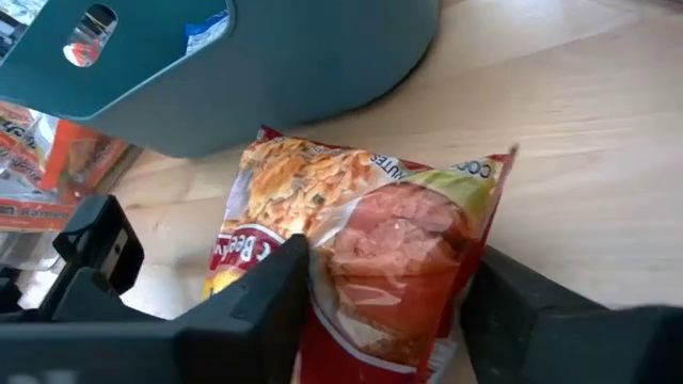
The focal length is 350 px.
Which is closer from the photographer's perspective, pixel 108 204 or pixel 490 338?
pixel 490 338

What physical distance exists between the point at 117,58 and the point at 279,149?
0.735 ft

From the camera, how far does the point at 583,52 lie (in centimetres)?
11.6

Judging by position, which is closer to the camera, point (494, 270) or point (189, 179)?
point (494, 270)

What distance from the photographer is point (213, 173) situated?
23.2 cm

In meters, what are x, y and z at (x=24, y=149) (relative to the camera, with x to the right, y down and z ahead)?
(-0.301, -0.041, 0.324)

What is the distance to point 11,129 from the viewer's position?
0.32 metres

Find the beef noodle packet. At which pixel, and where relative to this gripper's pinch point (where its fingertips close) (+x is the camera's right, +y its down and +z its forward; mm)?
[363, 245], offset (-5, -5, -22)

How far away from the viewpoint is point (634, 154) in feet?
0.32

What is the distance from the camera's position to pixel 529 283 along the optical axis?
2.71 inches

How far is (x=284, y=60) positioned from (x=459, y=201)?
0.356ft

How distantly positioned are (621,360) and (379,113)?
0.13 m

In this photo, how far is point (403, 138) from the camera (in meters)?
0.15

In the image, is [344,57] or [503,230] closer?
[503,230]

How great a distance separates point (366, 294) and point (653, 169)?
8.5 centimetres

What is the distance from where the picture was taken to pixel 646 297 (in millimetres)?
83

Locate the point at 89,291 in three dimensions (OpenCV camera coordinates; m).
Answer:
(-0.110, 0.043, 0.149)

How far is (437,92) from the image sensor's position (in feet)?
0.48
